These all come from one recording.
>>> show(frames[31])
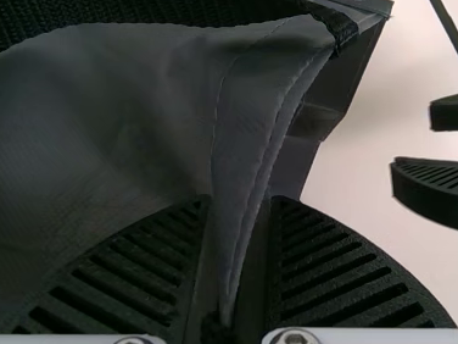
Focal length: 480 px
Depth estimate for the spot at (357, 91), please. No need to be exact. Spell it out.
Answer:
Four hundred thirty-two millimetres
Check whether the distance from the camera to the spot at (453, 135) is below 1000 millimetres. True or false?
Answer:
True
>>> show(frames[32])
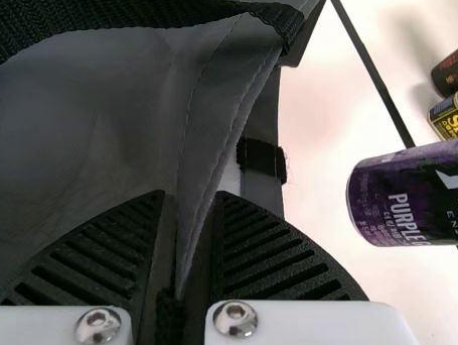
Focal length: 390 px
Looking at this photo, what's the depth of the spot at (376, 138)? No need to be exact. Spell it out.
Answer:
Four hundred eighty-three millimetres
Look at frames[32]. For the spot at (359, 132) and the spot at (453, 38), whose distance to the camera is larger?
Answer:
The spot at (453, 38)
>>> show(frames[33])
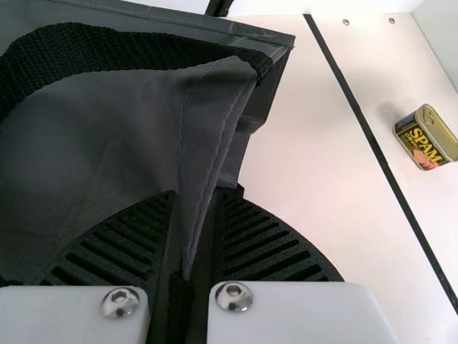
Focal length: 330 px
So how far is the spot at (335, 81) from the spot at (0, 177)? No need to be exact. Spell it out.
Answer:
Four hundred seventy-one millimetres
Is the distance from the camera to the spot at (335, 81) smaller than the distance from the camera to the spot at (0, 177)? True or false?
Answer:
False
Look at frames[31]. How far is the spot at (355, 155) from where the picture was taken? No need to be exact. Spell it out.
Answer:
Four hundred nine millimetres
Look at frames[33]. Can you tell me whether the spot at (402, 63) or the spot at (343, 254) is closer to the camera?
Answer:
The spot at (343, 254)
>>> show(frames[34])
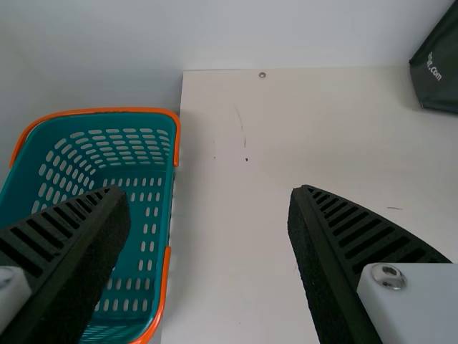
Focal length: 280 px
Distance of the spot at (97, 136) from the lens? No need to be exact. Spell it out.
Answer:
Five hundred forty-five millimetres
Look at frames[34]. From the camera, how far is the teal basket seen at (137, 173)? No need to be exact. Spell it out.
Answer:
Six hundred forty-one millimetres
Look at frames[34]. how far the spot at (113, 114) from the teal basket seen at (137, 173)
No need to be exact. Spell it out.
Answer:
One hundred seventy-three millimetres
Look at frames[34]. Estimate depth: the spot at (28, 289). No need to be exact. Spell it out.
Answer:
Sixty-five millimetres
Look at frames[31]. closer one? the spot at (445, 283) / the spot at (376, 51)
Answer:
The spot at (445, 283)
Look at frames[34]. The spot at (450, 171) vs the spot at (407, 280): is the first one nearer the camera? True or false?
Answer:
False
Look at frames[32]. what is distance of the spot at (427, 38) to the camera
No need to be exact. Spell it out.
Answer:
Five hundred ninety-nine millimetres
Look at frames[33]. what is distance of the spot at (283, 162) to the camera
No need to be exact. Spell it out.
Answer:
Four hundred twenty-six millimetres
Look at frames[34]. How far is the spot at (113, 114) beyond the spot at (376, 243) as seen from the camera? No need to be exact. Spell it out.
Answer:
Four hundred twenty-five millimetres
